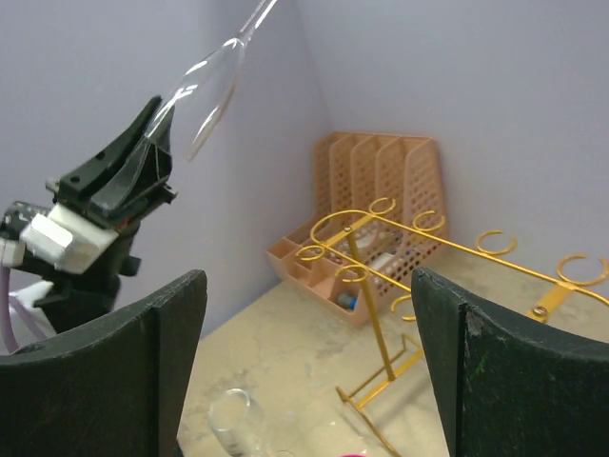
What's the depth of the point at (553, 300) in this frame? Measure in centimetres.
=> 27.8
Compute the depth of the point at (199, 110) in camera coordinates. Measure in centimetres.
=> 36.3
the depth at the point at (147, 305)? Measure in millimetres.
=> 102
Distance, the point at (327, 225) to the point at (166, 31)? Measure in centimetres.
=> 59.5
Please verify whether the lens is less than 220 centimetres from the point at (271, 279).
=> Yes
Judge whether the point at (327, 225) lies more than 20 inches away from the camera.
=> Yes
